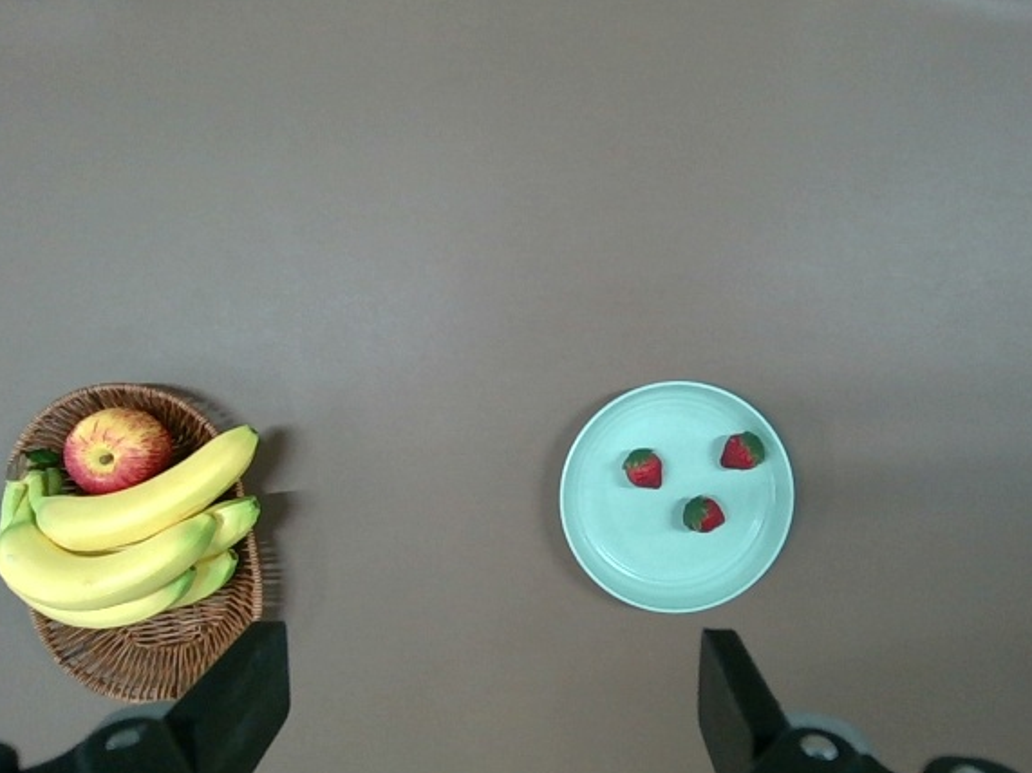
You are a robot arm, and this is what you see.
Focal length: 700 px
> Looking at the apple and the mint-green plate at x=628, y=535, which would measure shorter in length if you took a ruler to it?
apple
> Which way along the image's horizontal axis does the apple need to go to meet the mint-green plate at x=628, y=535? Reply with left or right.
right
> To bring the wicker basket at x=149, y=661 to the mint-green plate at x=628, y=535, is the motion to the right or to the left in the image?
right
> The wicker basket at x=149, y=661 is the target. Which way does the small red strawberry at x=644, y=466 have to move in the image to reach it, right or left?
left
